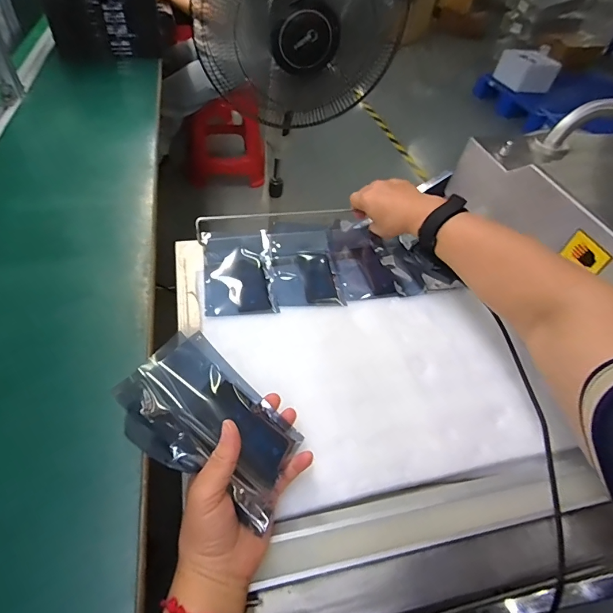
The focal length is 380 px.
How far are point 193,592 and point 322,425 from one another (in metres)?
0.19

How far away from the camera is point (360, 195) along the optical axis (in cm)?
55.5

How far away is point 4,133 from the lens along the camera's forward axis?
26.73 inches

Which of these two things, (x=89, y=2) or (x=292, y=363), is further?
(x=89, y=2)

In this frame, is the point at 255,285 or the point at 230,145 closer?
the point at 255,285

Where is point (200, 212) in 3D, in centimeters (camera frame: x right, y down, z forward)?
(-54.0, -47.9, 187.5)

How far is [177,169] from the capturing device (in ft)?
6.00

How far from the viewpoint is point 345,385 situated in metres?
0.45

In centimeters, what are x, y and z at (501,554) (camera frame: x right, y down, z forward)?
(17.9, 22.8, 38.2)

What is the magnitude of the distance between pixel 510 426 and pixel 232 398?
0.31 m

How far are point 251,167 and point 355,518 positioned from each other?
1.78 meters

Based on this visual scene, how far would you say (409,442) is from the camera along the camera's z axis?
422mm

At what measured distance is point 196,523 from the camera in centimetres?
28.3

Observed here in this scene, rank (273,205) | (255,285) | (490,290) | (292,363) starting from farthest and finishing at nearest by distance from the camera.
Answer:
(273,205) → (255,285) → (292,363) → (490,290)

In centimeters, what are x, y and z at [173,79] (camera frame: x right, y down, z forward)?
(-52.4, -89.5, 142.8)

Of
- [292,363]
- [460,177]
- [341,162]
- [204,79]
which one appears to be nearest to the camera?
[292,363]

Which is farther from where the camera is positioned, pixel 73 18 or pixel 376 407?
pixel 73 18

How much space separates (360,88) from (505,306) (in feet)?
2.35

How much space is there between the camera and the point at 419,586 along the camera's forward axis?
0.36 meters

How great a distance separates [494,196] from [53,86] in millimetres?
993

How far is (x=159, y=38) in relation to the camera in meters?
1.06

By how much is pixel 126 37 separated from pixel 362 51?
677mm

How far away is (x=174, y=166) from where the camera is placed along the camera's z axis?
1825mm
